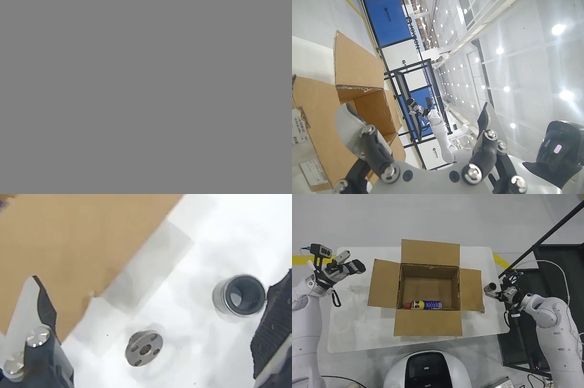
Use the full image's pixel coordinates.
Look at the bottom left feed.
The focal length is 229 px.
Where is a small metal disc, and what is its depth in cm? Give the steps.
Pixel: (145, 348)
Opposite edges: (129, 341), (157, 355)
Size in pixels = √((157 − 129)² + (355 − 341)²) = 31 px
Physical size ≈ 4.2 cm
Depth = focal length × physical size ÷ size in pixels = 229 × 4.2 ÷ 31 = 31.0 cm
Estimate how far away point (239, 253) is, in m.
0.354
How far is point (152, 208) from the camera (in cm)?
19.7
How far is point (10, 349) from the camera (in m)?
0.083
